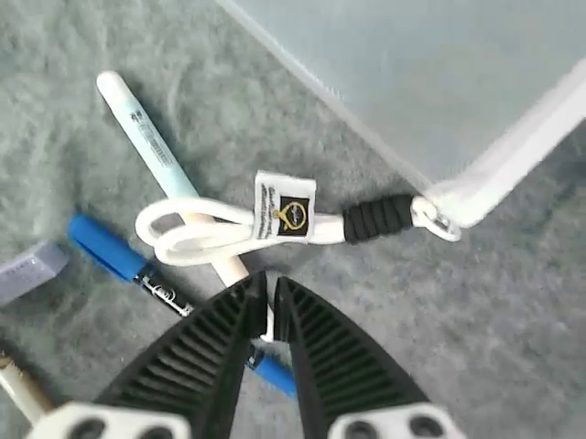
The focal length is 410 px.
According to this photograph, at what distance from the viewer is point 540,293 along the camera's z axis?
20.1 cm

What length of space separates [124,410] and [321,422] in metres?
0.037

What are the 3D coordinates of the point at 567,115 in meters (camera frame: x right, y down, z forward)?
(0.118, -0.047, 0.184)

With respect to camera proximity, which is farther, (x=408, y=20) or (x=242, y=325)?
(x=408, y=20)

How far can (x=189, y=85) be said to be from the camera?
19.9 cm

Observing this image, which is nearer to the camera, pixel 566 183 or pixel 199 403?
pixel 199 403

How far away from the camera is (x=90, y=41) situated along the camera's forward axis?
0.200 metres

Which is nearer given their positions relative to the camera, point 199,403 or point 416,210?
point 199,403

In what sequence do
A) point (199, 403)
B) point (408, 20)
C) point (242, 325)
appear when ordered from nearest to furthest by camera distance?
1. point (199, 403)
2. point (242, 325)
3. point (408, 20)

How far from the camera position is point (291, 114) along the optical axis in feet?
0.645

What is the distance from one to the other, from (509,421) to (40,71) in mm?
298

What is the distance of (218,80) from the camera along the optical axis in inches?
7.76

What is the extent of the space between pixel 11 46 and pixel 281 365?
213 millimetres

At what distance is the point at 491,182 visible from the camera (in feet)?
0.627

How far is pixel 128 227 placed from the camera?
0.718 feet

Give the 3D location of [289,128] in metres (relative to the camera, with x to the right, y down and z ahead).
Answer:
(-0.006, -0.044, 0.198)

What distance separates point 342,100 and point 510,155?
8.1 centimetres

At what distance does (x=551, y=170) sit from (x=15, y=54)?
26.4 centimetres

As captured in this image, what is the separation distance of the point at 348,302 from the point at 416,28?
5.26 inches

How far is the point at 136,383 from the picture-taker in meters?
0.084

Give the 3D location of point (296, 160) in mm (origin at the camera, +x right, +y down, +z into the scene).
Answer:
(-3, -29, 200)

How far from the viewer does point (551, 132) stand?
0.186 metres

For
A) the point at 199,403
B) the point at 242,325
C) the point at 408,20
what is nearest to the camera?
the point at 199,403
